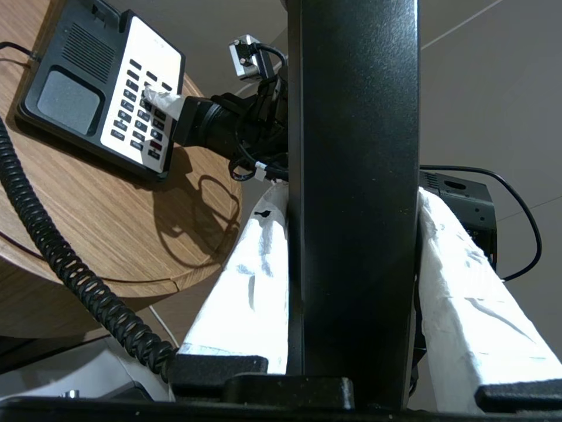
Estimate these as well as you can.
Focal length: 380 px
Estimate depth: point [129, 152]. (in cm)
I'd estimate 42.6 cm.
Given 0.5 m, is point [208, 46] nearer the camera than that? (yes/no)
no
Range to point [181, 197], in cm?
50.1 cm or so.
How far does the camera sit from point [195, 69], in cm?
Depth: 86.4 cm.
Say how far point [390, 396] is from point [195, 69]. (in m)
Somewhere around 0.865 m.
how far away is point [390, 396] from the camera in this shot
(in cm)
I'd say 11.6 cm.
